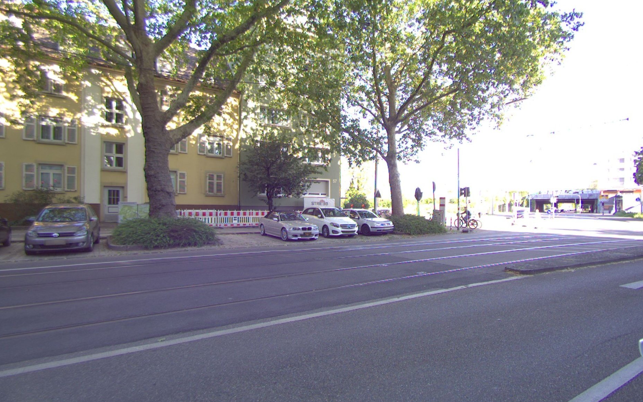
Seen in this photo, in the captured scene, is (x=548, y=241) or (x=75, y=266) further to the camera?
(x=548, y=241)

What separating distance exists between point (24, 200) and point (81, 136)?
5.41 meters

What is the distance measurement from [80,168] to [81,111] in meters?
3.61

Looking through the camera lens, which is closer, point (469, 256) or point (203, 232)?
point (469, 256)

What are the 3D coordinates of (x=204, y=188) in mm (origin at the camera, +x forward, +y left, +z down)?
(26700, 9109, -935)

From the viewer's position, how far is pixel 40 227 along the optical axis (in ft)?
35.4

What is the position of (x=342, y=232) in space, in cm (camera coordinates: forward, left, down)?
(1759, -111, 155)

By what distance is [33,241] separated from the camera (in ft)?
34.5

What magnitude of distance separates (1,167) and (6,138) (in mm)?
1639

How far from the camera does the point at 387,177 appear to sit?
22.8 metres

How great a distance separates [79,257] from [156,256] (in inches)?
86.8

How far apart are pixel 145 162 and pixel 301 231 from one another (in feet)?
23.2

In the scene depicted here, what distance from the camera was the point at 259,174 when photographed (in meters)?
26.1

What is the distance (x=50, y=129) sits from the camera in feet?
71.8

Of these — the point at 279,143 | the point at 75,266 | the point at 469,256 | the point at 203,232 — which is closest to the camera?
the point at 75,266

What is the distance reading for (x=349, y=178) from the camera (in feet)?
221

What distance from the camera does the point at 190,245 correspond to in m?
13.1

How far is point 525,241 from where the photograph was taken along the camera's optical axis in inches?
558

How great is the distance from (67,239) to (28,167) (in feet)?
47.3

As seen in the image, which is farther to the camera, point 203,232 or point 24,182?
point 24,182

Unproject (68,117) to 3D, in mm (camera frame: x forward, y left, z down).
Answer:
(22111, 16199, -5170)

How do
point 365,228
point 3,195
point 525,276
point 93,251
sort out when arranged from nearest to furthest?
point 525,276, point 93,251, point 365,228, point 3,195

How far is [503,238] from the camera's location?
49.9ft
